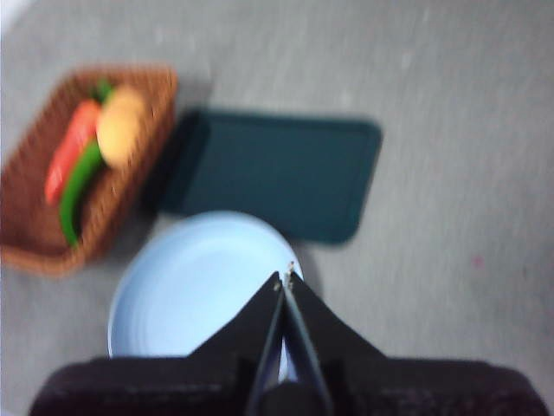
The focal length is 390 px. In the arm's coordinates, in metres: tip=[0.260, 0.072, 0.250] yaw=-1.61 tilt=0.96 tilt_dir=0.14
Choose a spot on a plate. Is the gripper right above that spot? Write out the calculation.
Plate: at (186, 287)
Spot straight below the gripper: (348, 387)
Error right in the image ≈ -0.164 m
Error up in the image ≈ 0.101 m
Image right, in the arm's axes = (cos(yaw), sin(yaw)) = (cos(-1.61), sin(-1.61)) = (-0.039, -0.999)
Image up, in the arm's axes = (-sin(yaw), cos(yaw)) = (0.999, -0.039)
Move = error right * image right + error up * image up = -0.164 * (-0.039, -0.999) + 0.101 * (0.999, -0.039) = (0.107, 0.160) m
New position = tip + move = (0.260, 0.072) + (0.107, 0.160) = (0.367, 0.232) m
Length of the move = sqrt(0.107^2 + 0.160^2) = 0.192 m
Lined up (within 0.02 m)? 0.192 >= 0.02, so no
